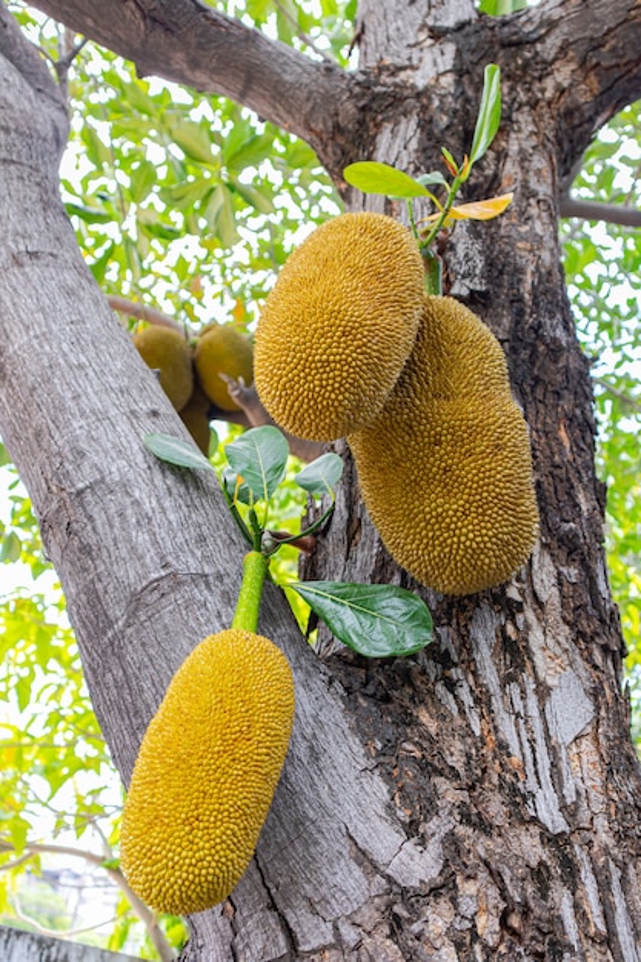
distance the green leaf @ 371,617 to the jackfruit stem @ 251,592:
15 cm
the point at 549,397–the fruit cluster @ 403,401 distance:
27 cm
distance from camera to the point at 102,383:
155 cm
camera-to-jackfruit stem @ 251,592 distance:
138 cm
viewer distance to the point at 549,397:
170 cm
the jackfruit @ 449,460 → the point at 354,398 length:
14 cm
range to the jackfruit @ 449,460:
148 cm
